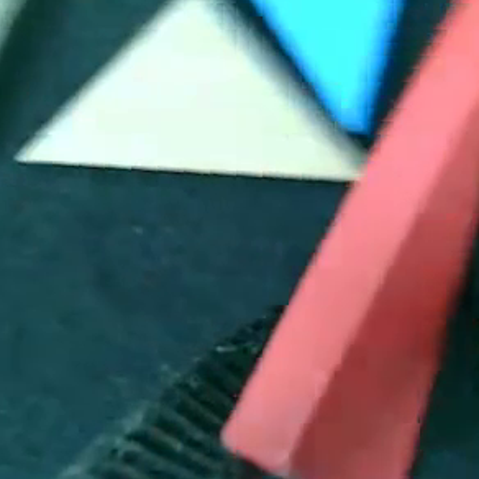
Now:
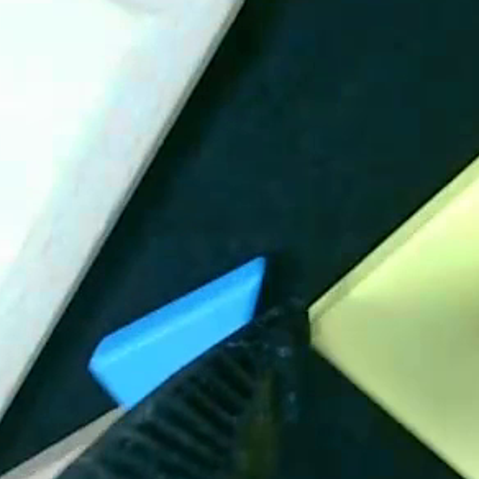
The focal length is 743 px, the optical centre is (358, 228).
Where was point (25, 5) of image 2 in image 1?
out of view
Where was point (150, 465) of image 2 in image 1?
on the gripper
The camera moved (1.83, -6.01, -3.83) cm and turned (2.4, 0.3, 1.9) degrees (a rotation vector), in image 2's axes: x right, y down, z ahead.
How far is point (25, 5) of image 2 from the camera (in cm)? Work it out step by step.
Match in image 1: out of view, so can't triangulate
Depth: about 10.8 cm
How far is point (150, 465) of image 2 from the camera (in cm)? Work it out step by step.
Match in image 1: it moves with the camera, so can't triangulate
Depth: about 9.3 cm
